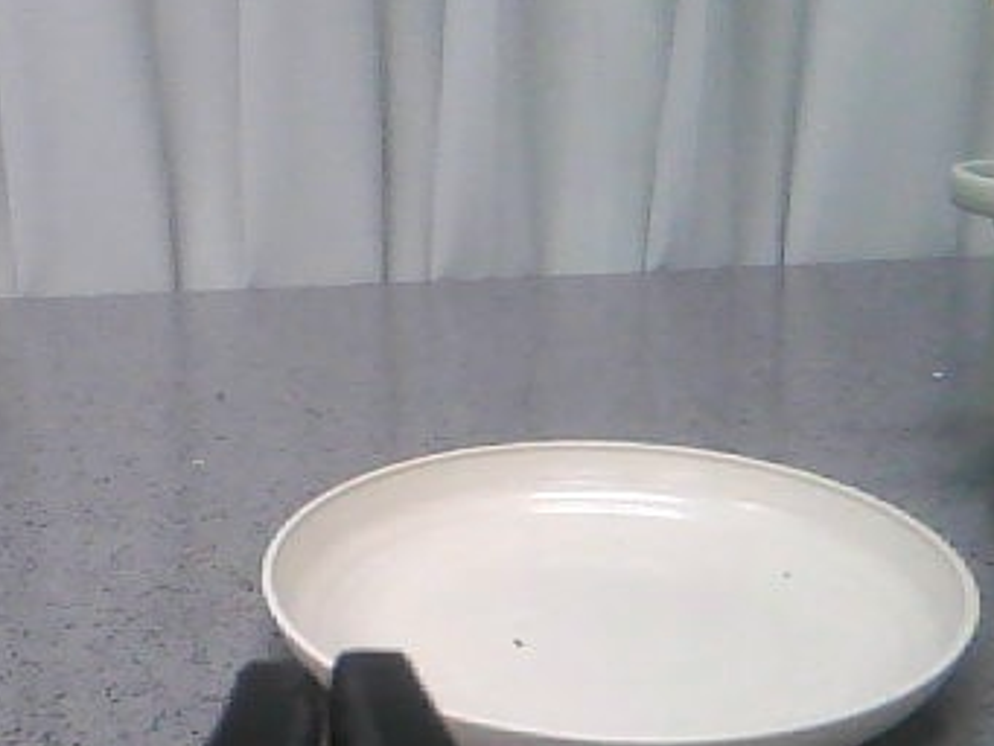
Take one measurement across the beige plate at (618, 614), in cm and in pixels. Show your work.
Actual span ≈ 18.8 cm
Opposite edges: (262, 594), (975, 635)
Apparent span = √((975 - 262)² + (635 - 594)²) = 714 px
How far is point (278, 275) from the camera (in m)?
0.89
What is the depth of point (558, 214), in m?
0.89
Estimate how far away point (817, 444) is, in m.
0.58
